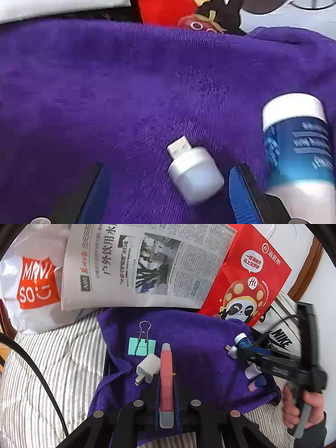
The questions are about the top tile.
the small white USB plug at x=194, y=169 observed depth: 0.138 m
the small white USB plug at x=194, y=169 span across: 0.024 m
